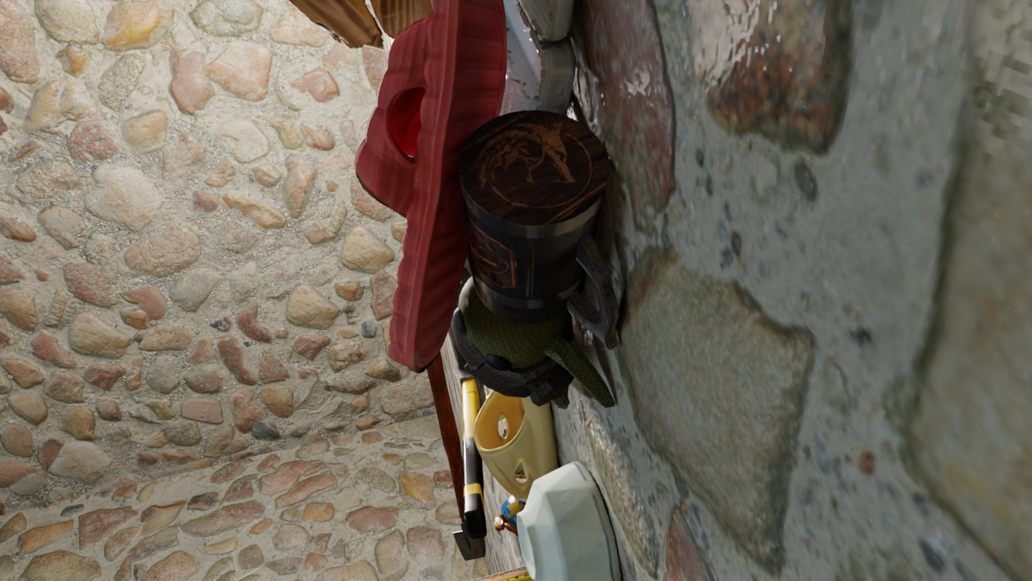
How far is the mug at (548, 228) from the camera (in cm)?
42.9
